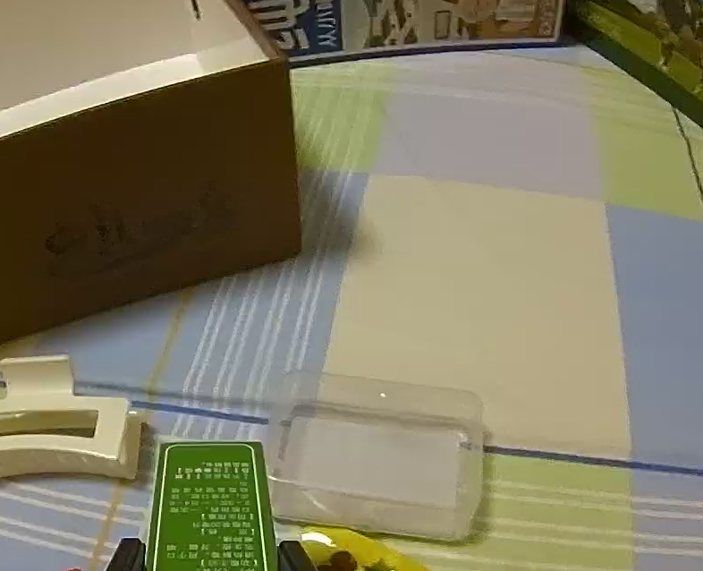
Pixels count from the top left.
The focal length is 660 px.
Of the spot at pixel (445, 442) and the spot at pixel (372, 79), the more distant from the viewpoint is the spot at pixel (372, 79).
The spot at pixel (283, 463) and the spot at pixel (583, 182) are 259 mm apart.
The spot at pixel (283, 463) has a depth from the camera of 272 mm.
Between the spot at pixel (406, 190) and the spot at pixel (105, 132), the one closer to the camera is the spot at pixel (105, 132).
